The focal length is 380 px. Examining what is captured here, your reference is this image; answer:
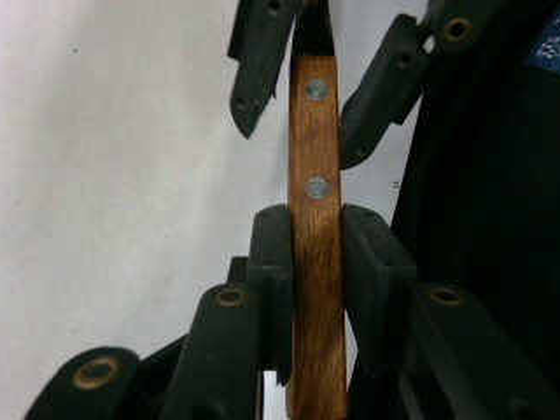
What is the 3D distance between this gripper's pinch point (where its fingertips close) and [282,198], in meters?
0.043

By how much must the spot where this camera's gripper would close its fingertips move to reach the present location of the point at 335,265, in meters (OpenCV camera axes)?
(0.002, 0.005, -0.029)

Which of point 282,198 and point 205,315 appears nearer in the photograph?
point 205,315

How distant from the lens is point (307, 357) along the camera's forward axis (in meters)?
0.080

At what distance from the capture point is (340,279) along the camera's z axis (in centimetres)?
8.4

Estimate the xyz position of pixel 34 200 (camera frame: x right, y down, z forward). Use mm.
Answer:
(-96, -4, 148)

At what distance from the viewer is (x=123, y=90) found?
156 mm

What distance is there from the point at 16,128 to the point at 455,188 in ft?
0.649

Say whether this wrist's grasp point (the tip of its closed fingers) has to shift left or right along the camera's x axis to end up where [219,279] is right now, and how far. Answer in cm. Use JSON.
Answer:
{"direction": "left", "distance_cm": 3.4}

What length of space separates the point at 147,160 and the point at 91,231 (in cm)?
3.5

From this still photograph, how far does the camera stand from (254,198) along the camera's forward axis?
15.3 cm

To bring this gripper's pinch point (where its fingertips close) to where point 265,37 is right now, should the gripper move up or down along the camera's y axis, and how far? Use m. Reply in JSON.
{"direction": "up", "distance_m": 0.049}

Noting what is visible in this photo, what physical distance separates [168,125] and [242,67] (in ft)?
0.219

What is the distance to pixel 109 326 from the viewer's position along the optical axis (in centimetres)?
14.3

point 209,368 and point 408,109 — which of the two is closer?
point 209,368

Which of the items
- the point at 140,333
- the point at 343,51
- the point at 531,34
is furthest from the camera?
the point at 531,34

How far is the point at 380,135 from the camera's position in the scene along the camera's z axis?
0.103 meters

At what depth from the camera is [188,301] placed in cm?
14.6

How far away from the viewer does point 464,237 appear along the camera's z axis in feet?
0.607

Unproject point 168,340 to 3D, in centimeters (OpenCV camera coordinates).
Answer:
(-4.2, 4.9, 14.4)

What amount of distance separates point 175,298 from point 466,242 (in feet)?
0.452

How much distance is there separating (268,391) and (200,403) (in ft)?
0.330

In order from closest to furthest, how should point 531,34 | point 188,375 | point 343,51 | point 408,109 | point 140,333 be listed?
point 188,375, point 408,109, point 140,333, point 343,51, point 531,34

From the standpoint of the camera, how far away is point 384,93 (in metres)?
0.095

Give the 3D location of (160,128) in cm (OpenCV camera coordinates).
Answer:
(-4.9, -3.3, 15.5)

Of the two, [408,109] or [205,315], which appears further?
[408,109]
